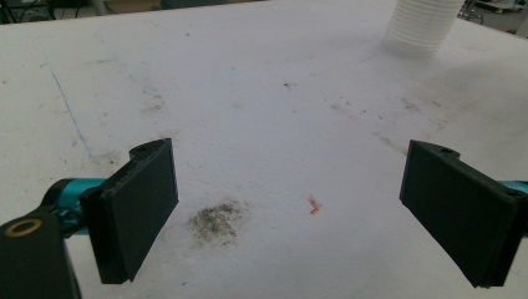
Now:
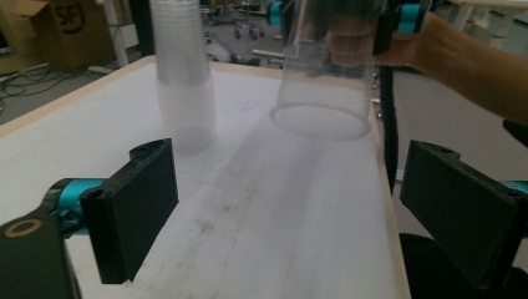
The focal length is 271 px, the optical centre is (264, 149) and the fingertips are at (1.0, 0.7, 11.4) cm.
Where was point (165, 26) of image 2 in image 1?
out of view
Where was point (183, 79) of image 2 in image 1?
out of view
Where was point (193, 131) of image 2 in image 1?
[412, 46]
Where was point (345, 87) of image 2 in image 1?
out of view
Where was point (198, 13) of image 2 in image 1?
out of view
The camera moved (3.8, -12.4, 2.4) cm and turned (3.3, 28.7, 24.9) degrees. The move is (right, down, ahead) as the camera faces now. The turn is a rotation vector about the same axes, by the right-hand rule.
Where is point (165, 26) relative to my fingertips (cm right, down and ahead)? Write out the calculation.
In image 1: out of view, so can't triangulate
Estimated depth ≈ 29.2 cm
Right of the camera = (x - centre x) × depth / focal length = (165 - 264) × 29.2 / 271 = -10.7 cm
Down from the camera = (y - centre y) × depth / focal length = (26 - 149) × 29.2 / 271 = -13.3 cm
Offset = (right, down, depth) - fingertips = (-10.7, -13.3, 29.2) - (1.0, 0.7, 11.4) = (-11.7, -14.0, 17.8) cm
Would closing now pinch that exact spot? no
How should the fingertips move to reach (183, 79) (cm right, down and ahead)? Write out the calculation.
In image 1: out of view, so can't triangulate
Estimated depth ≈ 31.8 cm
Right of the camera = (x - centre x) × depth / focal length = (183 - 264) × 31.8 / 271 = -9.5 cm
Down from the camera = (y - centre y) × depth / focal length = (79 - 149) × 31.8 / 271 = -8.2 cm
Offset = (right, down, depth) - fingertips = (-9.5, -8.2, 31.8) - (1.0, 0.7, 11.4) = (-10.5, -8.9, 20.4) cm
Would closing now pinch that exact spot? no
